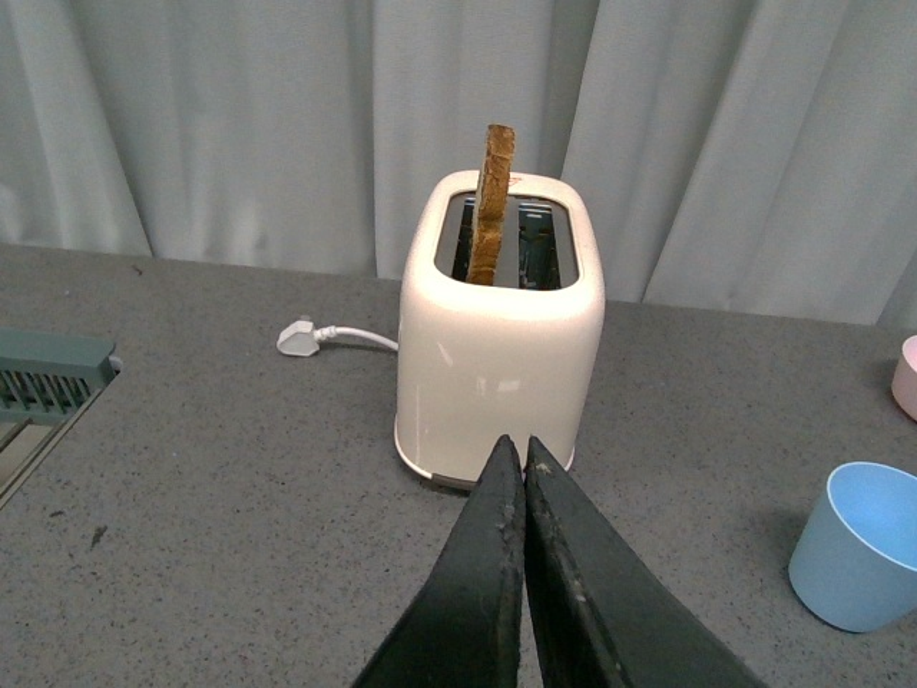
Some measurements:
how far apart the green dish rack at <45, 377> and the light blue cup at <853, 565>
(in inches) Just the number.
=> 25.2
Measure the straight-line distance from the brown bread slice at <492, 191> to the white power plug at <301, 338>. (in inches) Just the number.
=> 11.0
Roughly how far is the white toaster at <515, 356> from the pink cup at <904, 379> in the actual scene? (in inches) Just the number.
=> 16.7
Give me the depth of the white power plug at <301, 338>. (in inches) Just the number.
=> 20.8
